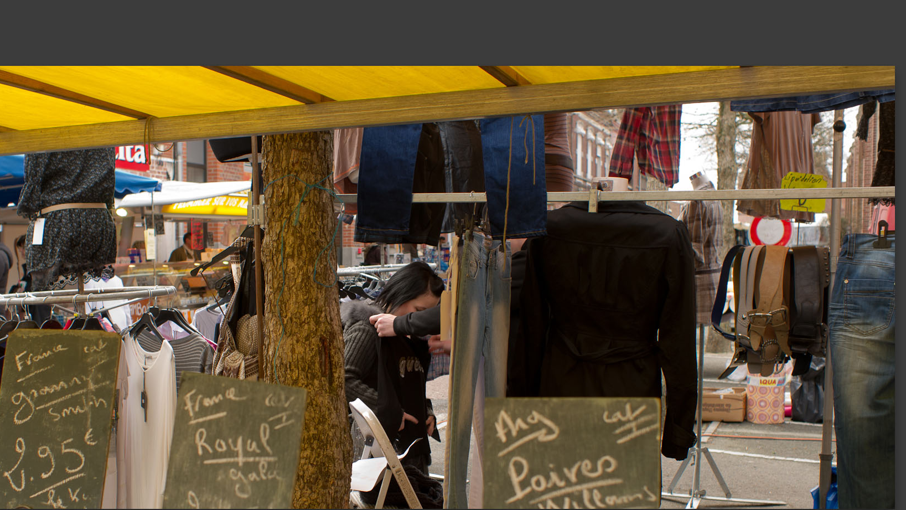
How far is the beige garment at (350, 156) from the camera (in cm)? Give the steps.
Edge pixels: (349, 127), (343, 193)
Physical span ≈ 30.0 cm
Span in the image = √((349 − 343)² + (193 − 127)²) = 66 px
Focal length ≈ 700 px
Depth = focal length × physical span / span in the image = 700 × 30.0 / 66 = 318.2 cm
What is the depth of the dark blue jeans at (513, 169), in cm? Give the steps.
Edge pixels: (511, 116), (518, 238)
Physical span ≈ 36.5 cm
Span in the image = √((518 − 511)² + (238 − 116)²) = 122 px
Depth = focal length × physical span / span in the image = 700 × 36.5 / 122 = 209.4 cm
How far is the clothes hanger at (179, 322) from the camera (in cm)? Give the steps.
Edge pixels: (155, 321), (198, 332)
Physical span ≈ 21.8 cm
Span in the image = √((198 − 155)² + (332 − 321)²) = 44 px
Depth = focal length × physical span / span in the image = 700 × 21.8 / 44 = 346.8 cm
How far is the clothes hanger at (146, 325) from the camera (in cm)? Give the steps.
Edge pixels: (128, 334), (161, 334)
Physical span ≈ 14.7 cm
Span in the image = 161 − 128 = 33 px
Depth = focal length × physical span / span in the image = 700 × 14.7 / 33 = 311.8 cm
